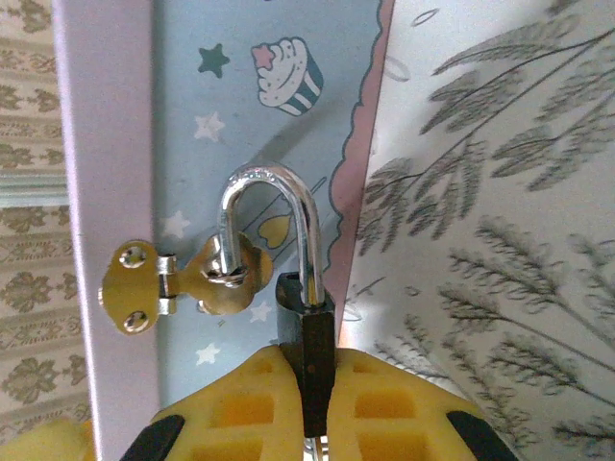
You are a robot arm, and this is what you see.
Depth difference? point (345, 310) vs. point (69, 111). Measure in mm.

54 mm

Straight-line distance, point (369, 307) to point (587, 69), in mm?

79 mm

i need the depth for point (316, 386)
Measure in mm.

80 mm

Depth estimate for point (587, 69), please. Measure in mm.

62 mm

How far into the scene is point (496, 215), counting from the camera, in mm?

78 mm

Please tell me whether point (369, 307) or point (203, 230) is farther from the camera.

point (369, 307)

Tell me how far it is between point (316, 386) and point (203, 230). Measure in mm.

46 mm

